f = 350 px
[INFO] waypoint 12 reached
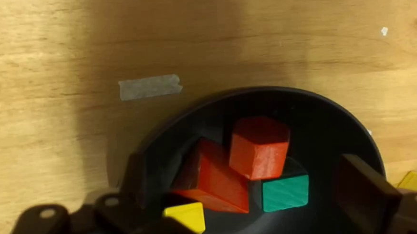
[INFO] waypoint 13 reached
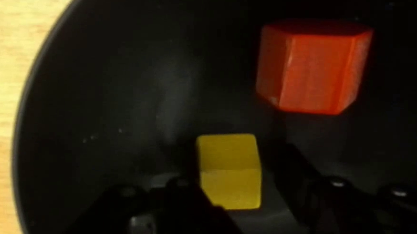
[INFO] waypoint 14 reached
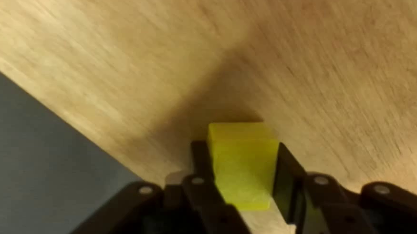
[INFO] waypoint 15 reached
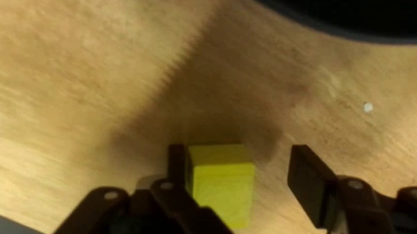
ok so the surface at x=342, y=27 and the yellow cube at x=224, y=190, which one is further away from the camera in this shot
The yellow cube at x=224, y=190
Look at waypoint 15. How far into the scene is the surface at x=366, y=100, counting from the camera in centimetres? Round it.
17 centimeters
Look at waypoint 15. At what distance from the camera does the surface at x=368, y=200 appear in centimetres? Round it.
12 centimeters
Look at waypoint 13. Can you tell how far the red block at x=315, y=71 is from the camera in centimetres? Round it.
12 centimeters
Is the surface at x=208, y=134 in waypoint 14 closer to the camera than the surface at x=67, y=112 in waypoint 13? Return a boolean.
False
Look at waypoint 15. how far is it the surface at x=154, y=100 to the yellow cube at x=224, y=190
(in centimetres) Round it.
5 centimeters
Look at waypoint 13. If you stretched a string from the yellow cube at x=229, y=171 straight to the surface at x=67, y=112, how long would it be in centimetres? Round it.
7 centimeters
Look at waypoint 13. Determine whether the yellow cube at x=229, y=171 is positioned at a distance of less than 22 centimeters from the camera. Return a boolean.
True
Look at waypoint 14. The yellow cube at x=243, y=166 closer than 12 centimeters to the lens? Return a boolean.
False
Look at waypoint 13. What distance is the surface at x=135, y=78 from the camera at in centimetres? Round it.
15 centimeters
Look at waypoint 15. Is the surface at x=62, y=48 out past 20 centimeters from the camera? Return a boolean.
False
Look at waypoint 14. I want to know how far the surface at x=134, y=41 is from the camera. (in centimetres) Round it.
14 centimeters
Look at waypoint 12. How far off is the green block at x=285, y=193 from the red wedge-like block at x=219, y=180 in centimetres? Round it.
5 centimeters
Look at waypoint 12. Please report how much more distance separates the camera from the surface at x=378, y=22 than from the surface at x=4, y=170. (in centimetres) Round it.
4 centimeters
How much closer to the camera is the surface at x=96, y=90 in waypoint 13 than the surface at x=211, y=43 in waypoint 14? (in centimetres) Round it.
2 centimeters
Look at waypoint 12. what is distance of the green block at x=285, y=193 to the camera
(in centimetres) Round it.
23 centimeters
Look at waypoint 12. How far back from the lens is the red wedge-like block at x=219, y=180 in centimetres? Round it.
22 centimeters
